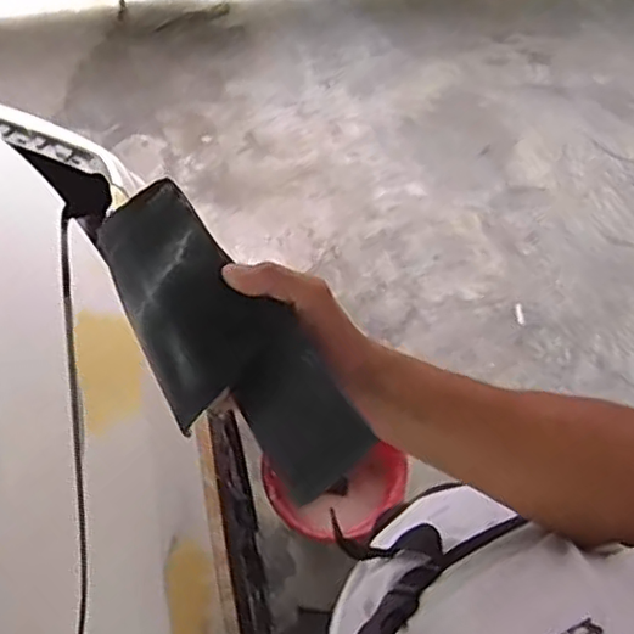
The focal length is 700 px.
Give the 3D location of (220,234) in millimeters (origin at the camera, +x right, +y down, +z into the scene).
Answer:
(-243, -209, 1760)

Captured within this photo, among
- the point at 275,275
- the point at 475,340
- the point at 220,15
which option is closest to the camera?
the point at 275,275

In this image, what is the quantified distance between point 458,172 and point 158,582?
1450mm

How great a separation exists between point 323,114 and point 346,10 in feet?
1.440

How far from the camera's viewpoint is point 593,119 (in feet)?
6.044

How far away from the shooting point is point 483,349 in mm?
1646

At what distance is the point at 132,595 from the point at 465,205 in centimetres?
136.9

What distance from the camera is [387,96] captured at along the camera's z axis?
1891 millimetres

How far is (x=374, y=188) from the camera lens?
177.2 cm

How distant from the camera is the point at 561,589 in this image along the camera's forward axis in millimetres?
393

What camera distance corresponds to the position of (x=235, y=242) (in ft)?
5.748

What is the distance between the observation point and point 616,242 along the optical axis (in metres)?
1.721

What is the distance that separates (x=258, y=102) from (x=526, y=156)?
72.5cm

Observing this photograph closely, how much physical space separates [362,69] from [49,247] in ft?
4.407

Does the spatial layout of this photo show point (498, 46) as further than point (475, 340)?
Yes

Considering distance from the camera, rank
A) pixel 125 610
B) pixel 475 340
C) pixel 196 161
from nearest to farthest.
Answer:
pixel 125 610
pixel 475 340
pixel 196 161

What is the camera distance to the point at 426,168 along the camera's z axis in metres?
1.888

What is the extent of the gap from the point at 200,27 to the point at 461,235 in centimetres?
97.2

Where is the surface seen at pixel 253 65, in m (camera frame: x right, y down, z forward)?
(-0.175, -0.697, 1.926)

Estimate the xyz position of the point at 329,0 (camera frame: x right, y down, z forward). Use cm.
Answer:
(3.6, -93.2, 205.2)

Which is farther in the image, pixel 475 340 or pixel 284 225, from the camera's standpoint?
pixel 284 225

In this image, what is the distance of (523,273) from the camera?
5.574ft
